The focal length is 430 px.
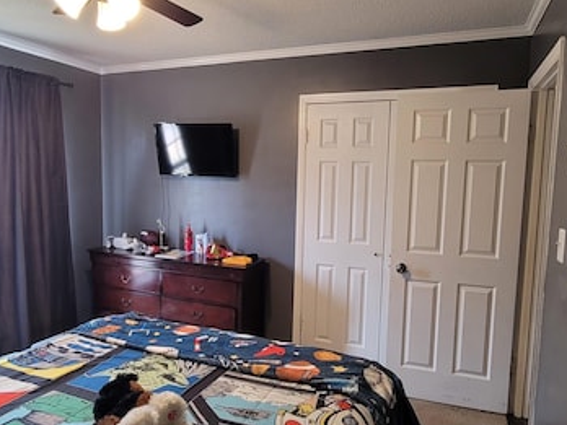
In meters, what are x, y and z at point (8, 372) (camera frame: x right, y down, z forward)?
(-1.07, 0.62, 1.63)

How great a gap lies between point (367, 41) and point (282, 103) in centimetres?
72

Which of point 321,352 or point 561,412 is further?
point 321,352

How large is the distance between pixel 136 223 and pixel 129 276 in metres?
0.58

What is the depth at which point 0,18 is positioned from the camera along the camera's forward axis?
2567 millimetres

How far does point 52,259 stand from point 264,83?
2.10 metres

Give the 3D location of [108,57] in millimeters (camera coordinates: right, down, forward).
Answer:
(-1414, -1243, 3437)

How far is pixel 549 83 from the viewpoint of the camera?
2.26 m

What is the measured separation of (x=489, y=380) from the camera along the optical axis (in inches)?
106

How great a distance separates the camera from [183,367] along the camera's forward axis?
1748 mm

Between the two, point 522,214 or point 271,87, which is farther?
point 271,87

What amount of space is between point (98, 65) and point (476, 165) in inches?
123

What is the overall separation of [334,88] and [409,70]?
0.51 m

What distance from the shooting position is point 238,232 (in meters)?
3.42

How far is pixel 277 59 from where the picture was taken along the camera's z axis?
3.19 m

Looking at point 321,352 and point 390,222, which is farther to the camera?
point 390,222

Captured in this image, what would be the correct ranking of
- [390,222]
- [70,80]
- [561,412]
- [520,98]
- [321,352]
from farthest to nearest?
[70,80]
[390,222]
[520,98]
[321,352]
[561,412]

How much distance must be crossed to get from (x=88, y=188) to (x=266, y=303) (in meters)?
1.85

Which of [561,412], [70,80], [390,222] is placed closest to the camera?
[561,412]

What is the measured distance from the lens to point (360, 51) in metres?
2.98

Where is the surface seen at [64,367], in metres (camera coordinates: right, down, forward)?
(-0.88, 0.62, 1.69)

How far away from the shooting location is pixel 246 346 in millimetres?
1971

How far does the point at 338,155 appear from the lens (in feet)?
9.96
